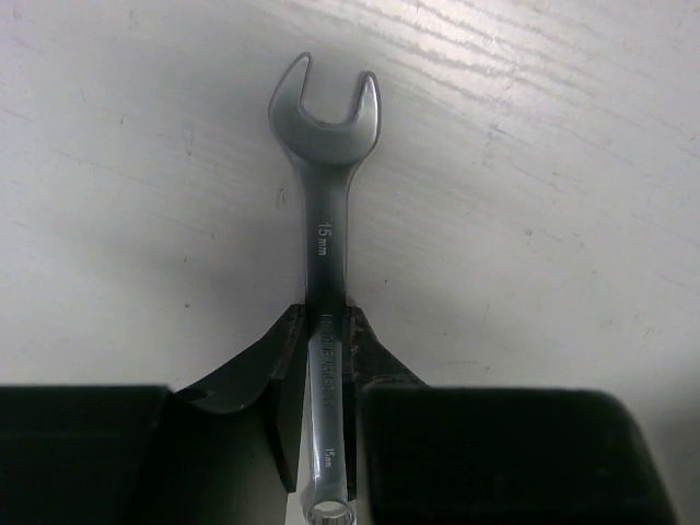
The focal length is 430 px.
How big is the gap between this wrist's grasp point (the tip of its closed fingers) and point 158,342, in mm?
62

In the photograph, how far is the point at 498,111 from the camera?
0.395 feet

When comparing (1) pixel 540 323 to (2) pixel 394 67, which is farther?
(1) pixel 540 323

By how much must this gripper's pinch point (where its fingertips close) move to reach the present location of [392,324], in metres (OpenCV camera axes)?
(0.023, 0.004, 0.002)

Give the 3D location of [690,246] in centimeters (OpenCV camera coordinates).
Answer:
(11.5, -0.7, 13.9)

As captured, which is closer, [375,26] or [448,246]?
[375,26]

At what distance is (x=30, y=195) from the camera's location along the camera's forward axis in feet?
0.427

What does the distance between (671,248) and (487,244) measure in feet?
0.201

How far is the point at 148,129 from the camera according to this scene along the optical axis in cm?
12.2

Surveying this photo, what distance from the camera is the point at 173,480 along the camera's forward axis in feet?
0.136

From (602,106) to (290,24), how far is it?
89 millimetres

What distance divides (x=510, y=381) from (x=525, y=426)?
5.68 inches

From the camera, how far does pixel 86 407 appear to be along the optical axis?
1.32 inches

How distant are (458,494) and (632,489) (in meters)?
0.012

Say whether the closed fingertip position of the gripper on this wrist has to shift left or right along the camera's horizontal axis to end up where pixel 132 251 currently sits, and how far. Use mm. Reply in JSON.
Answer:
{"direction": "left", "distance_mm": 62}

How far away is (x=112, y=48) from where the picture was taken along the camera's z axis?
0.369 feet

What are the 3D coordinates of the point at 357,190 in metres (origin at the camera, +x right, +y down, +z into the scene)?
(0.005, -0.023, 0.131)

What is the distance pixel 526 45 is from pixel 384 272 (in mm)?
76

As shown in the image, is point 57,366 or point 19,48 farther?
point 57,366

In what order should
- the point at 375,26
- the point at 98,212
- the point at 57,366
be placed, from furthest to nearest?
the point at 57,366, the point at 98,212, the point at 375,26

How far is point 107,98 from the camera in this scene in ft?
0.387

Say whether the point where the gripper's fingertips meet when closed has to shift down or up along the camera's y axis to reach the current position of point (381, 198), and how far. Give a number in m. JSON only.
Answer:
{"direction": "up", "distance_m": 0.038}

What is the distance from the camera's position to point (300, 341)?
11.6cm

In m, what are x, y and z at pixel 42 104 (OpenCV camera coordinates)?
(-0.084, -0.045, 0.118)

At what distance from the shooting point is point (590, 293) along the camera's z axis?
5.80 inches

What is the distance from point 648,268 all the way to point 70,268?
19.3 cm

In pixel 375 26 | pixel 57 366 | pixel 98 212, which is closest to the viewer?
pixel 375 26
